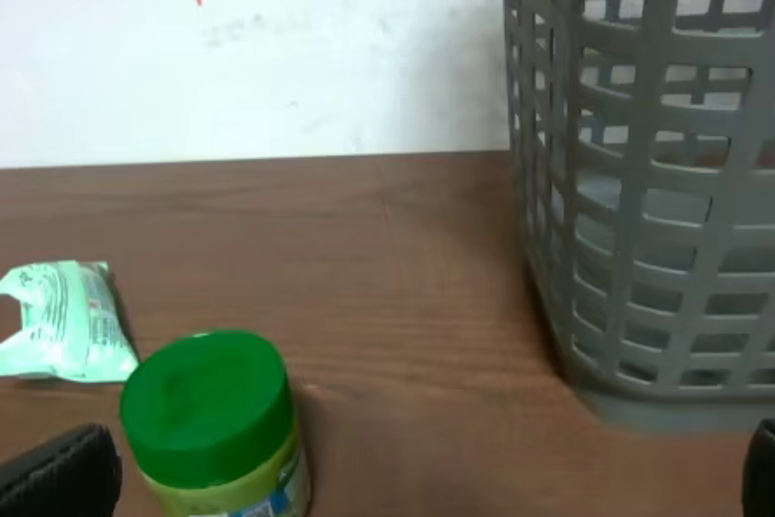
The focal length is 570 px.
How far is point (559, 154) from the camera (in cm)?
24.8
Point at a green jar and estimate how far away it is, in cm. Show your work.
Location: (205, 411)
Opposite edges: (141, 469), (297, 430)
Size in pixels = √((297 − 141)² + (469 − 430)²) = 161 px
Physical size ≈ 6.0 cm
Depth = focal length × physical size ÷ size in pixels = 570 × 6.0 ÷ 161 = 21.2 cm
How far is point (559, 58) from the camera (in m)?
0.223
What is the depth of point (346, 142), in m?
0.630
